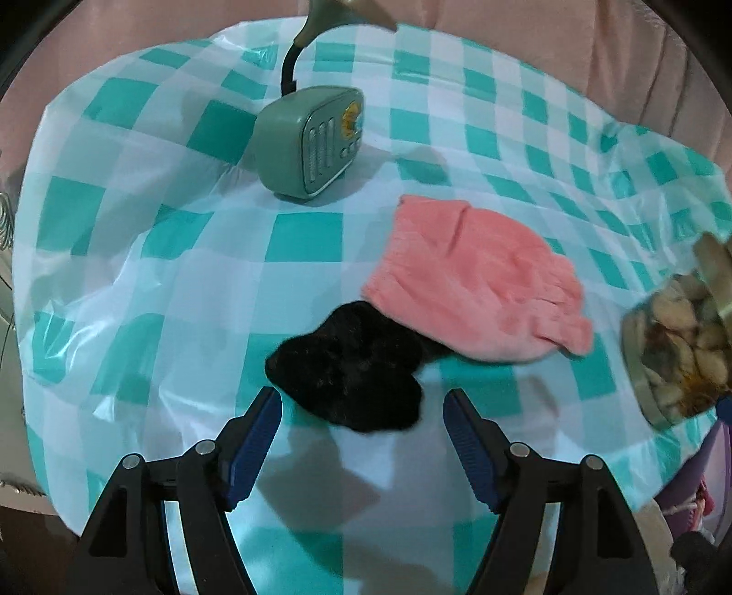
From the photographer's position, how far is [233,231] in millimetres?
198

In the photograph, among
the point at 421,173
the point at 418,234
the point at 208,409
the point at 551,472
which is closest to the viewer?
the point at 551,472

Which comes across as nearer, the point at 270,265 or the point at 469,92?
the point at 270,265

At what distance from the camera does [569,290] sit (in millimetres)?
176

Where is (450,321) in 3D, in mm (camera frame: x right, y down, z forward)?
(46, 3, 138)

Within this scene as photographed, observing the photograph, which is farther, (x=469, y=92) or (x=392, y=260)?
(x=469, y=92)

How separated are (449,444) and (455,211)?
168 mm

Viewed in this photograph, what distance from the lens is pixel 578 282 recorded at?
0.18 metres

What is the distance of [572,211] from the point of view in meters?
0.28

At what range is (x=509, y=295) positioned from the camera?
0.558 ft

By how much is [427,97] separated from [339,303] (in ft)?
1.14

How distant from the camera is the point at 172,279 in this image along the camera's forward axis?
160 millimetres

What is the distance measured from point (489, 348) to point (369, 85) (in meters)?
0.38

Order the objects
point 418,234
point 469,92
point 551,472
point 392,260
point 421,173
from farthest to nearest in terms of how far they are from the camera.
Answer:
point 469,92 → point 421,173 → point 418,234 → point 392,260 → point 551,472

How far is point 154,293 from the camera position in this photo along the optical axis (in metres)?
0.15

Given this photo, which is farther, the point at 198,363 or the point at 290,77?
the point at 290,77

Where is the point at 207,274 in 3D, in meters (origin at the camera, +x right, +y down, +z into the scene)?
(-0.104, -0.028, 0.170)

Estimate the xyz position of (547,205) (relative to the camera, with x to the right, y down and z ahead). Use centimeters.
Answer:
(23.3, -13.8, 27.6)

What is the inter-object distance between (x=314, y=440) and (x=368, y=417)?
1.26 inches

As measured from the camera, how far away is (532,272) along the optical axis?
0.599ft

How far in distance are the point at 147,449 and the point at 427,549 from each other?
0.16 meters

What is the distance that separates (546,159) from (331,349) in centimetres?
47.2

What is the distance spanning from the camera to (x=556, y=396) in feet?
0.50
